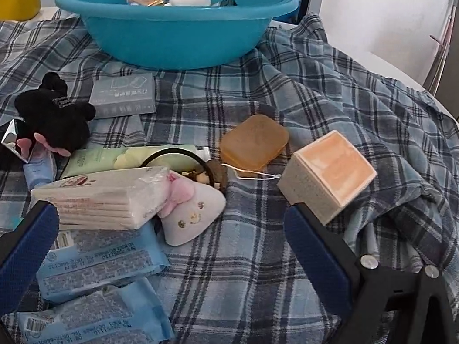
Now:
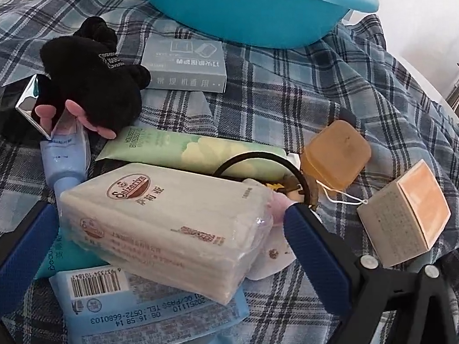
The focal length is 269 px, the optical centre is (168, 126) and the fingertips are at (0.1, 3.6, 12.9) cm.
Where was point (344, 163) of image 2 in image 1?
[257, 148]
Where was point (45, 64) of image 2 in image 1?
[18, 111]
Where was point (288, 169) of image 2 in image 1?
[192, 158]
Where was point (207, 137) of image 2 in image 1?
[135, 147]
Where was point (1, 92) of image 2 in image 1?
out of view
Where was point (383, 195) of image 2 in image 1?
[289, 167]
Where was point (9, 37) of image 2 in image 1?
out of view
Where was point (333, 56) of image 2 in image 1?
[260, 62]
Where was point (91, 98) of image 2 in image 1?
[49, 130]
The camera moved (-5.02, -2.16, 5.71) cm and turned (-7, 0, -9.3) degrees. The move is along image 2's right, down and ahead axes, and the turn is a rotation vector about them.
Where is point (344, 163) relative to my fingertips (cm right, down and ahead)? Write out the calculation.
Same point in image 1: (257, 148)
Lens distortion: too large to triangulate
Depth by eye ≈ 15.3 cm
Right of the camera ≈ 11.9 cm
Down from the camera ≈ 2.5 cm
From the fingertips = (right, down, depth) - fingertips = (11.9, 2.5, 15.3) - (0.1, 3.6, 12.9) = (11.8, -1.1, 2.4) cm
Between the fingers? no
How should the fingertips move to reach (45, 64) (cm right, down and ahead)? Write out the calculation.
Same point in image 1: (18, 111)
Lens distortion: too large to triangulate
Depth by eye ≈ 14.4 cm
Right of the camera ≈ -7.3 cm
Down from the camera ≈ -3.6 cm
From the fingertips = (right, down, depth) - fingertips = (-7.3, -3.6, 14.4) - (0.1, 3.6, 12.9) = (-7.4, -7.2, 1.5) cm
Between the fingers? no
